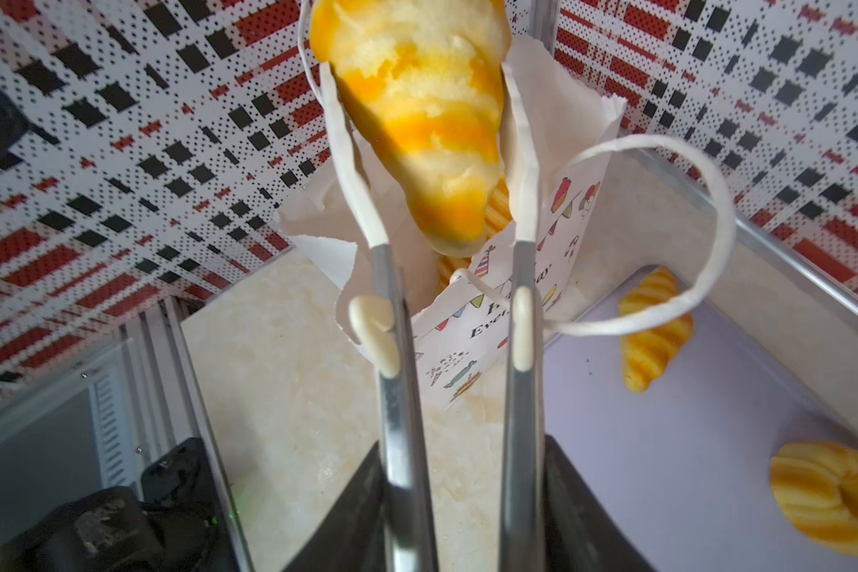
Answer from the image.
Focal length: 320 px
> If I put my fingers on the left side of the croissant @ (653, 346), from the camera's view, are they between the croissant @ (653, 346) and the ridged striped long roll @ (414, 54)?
yes
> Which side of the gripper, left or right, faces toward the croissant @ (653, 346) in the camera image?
right
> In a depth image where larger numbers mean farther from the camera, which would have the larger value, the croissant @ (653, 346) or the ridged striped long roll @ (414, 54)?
the croissant
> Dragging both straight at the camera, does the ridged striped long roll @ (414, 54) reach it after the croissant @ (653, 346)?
no
